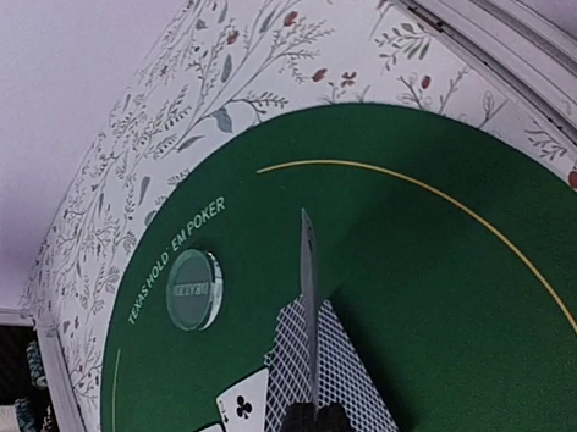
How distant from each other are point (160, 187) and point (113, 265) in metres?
0.113

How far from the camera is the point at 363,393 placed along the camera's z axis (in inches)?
7.24

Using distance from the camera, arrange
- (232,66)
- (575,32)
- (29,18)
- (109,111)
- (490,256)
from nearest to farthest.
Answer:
(490,256) → (575,32) → (232,66) → (29,18) → (109,111)

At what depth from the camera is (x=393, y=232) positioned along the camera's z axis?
0.202 metres

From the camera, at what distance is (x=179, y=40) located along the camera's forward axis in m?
0.436

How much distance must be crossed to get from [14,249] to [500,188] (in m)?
0.758

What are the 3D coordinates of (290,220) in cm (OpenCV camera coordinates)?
(0.1, 0.3, 25.2)

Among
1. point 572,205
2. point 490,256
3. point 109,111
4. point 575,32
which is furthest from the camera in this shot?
point 109,111

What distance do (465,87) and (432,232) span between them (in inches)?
3.01

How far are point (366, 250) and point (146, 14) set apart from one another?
0.418 m

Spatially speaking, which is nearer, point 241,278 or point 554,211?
point 554,211

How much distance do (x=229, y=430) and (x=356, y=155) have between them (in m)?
0.192

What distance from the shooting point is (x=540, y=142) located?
0.161 m

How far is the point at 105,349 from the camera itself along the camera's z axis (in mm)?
396

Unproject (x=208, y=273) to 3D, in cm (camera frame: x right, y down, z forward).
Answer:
(-5.5, 4.0, 28.3)

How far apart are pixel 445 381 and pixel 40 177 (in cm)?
61.1

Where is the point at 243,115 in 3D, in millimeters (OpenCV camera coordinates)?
(-35, -77, 314)

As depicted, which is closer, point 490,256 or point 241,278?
point 490,256

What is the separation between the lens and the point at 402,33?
8.88 inches

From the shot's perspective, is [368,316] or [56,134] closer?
[368,316]

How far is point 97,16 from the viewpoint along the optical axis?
1.402 feet

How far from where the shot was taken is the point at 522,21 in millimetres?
218

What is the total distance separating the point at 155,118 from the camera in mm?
424
